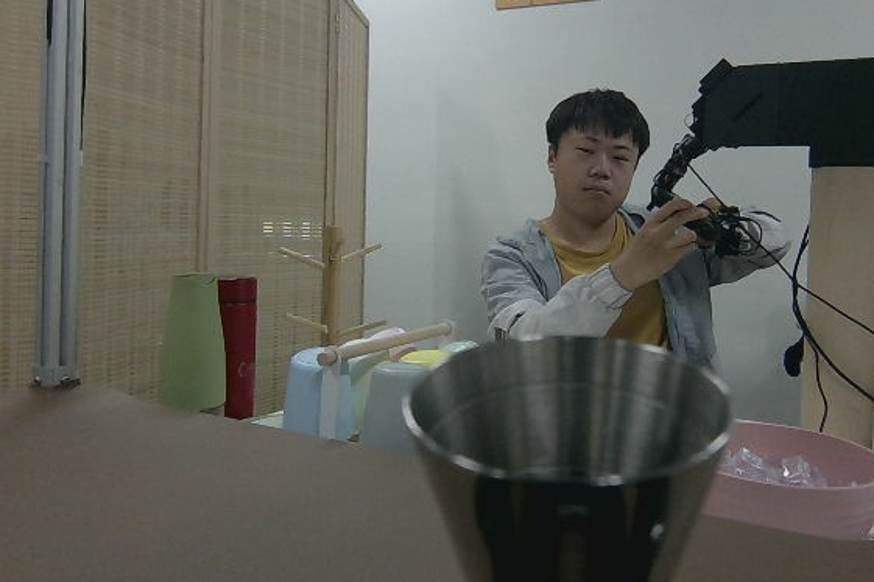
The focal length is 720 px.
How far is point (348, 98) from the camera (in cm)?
212.6
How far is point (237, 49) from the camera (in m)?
1.699
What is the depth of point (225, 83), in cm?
166.9
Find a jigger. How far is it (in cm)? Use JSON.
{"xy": [541, 523], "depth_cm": 16.7}
